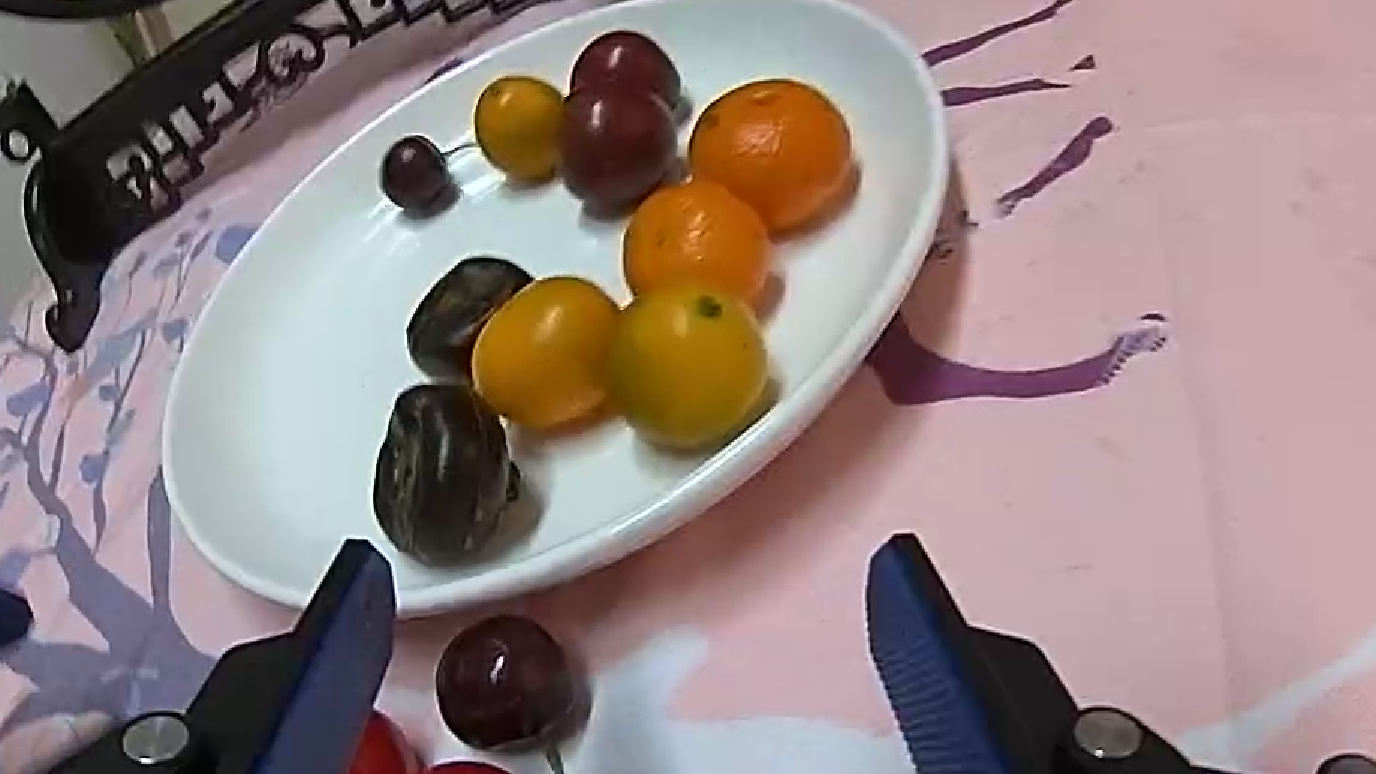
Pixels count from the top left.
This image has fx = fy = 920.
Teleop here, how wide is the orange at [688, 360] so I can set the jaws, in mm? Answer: approx. 35mm
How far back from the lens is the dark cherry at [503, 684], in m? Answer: approx. 0.170m
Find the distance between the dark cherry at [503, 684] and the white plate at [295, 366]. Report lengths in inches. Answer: approx. 6.9in
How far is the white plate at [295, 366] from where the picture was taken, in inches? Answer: approx. 12.1in
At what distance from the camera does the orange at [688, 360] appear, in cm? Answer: approx. 19.1cm
